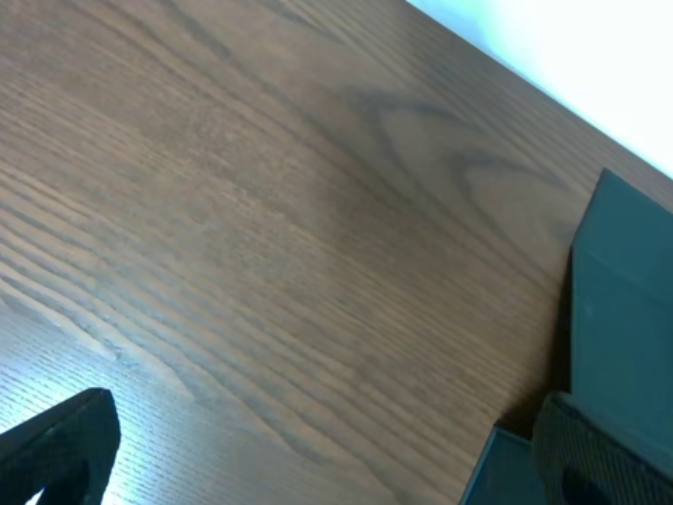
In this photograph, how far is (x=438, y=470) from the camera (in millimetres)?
340

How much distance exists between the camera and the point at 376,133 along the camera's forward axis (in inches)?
14.08

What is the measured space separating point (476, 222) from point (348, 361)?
151mm

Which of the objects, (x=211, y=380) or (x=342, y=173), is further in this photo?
(x=342, y=173)

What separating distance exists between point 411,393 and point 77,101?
1.042ft

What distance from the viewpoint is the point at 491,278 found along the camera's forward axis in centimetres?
36.7

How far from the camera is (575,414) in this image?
83mm

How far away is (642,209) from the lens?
406 millimetres

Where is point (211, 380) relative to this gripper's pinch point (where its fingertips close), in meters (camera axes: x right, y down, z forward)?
(-0.083, 0.054, 0.215)

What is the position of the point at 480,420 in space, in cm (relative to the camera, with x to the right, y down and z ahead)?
(11.0, 12.9, 35.2)

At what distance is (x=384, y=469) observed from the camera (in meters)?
0.331

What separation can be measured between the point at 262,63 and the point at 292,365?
225 millimetres

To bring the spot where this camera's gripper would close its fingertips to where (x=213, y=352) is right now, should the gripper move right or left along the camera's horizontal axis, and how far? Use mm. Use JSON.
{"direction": "left", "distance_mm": 81}

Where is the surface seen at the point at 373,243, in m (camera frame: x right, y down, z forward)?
(0.028, -0.007, 0.348)

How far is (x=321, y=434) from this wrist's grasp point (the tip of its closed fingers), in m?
0.248

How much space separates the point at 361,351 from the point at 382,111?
0.612 feet

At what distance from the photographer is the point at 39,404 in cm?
28.5

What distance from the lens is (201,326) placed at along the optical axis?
31.3 centimetres

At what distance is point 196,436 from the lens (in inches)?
12.00

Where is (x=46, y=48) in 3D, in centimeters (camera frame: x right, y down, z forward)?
(-20.2, -14.2, 30.9)

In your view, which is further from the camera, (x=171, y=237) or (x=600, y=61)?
(x=600, y=61)

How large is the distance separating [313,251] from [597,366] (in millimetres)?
216

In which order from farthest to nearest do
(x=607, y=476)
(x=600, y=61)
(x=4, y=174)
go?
(x=600, y=61)
(x=4, y=174)
(x=607, y=476)

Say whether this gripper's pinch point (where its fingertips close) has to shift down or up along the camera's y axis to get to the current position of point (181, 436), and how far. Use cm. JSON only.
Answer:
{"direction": "down", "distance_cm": 9.0}

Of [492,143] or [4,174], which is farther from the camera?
[492,143]

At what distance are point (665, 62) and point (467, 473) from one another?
1.116 ft

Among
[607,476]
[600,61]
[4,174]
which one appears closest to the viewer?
[607,476]
